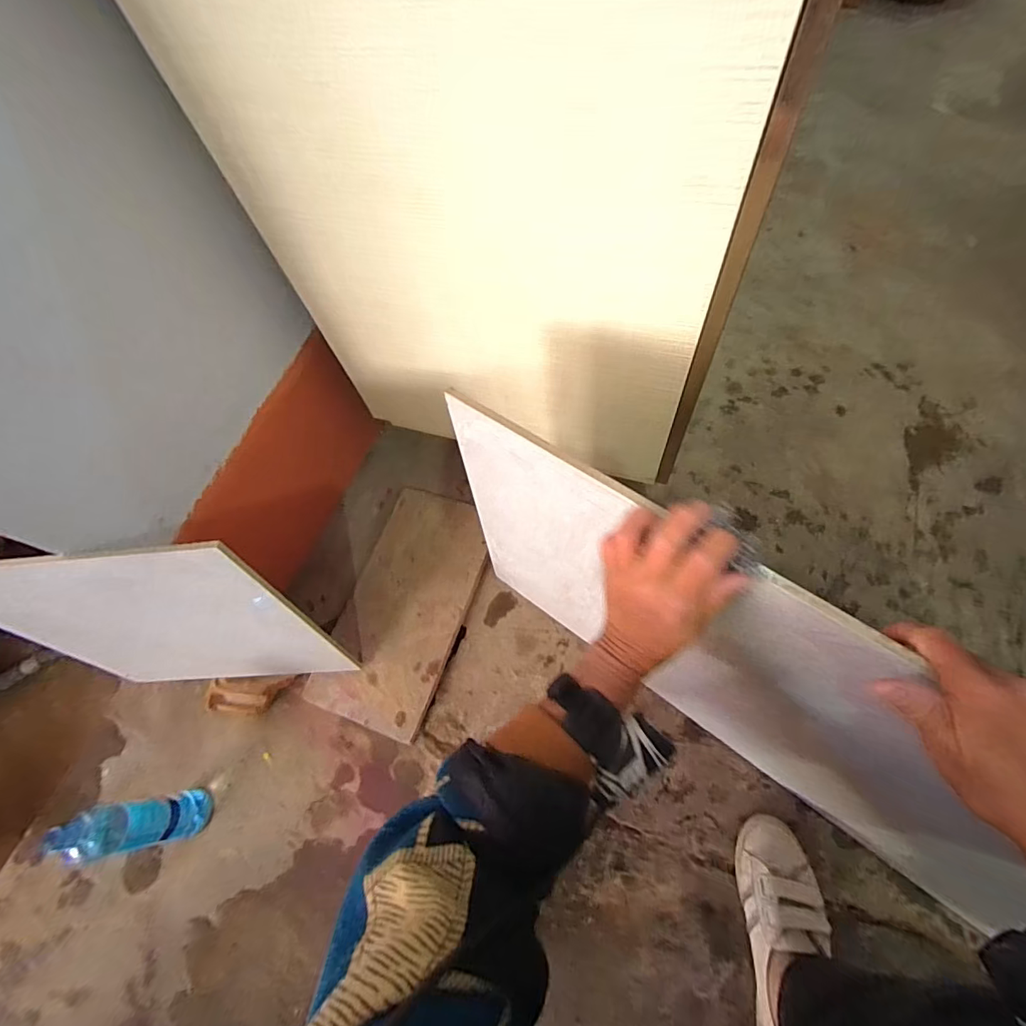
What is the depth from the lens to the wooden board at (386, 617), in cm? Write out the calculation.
Edges: (455, 500), (354, 723)
Actual size across the line of sight ≈ 42.0 cm
Size in pixels = sqrt((455 - 354)^2 + (723 - 500)^2) = 245 px
Focal length ≈ 470 px
Distance = focal length * actual size / size in pixels = 470 * 42.0 / 245 = 80.6 cm
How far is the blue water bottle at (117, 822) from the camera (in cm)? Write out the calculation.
Edges: (41, 846), (215, 805)
Actual size across the line of sight ≈ 24.5 cm
Size in pixels = sqrt((215 - 41)^2 + (846 - 805)^2) = 179 px
Distance = focal length * actual size / size in pixels = 470 * 24.5 / 179 = 64.3 cm
